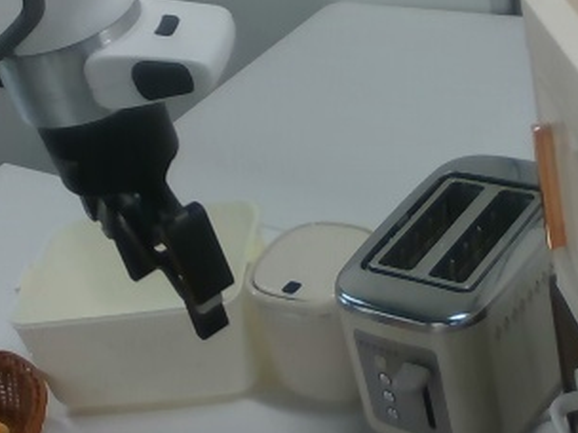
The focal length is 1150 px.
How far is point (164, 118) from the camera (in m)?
0.67
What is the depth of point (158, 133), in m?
0.66
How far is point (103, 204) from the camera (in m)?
0.71
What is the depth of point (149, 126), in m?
0.66
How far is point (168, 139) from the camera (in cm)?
67.3
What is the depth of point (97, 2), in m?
0.60
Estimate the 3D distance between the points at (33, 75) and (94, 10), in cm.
4.8
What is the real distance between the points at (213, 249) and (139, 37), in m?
0.13
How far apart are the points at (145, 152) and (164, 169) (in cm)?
1.9
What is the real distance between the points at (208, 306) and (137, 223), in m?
0.07
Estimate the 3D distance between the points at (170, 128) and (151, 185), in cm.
3.6
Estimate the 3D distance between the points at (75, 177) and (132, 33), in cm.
9.7
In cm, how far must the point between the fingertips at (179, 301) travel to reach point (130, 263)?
4.7
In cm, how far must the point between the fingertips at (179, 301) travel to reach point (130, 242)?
5.3
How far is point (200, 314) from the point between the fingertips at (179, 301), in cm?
5.7
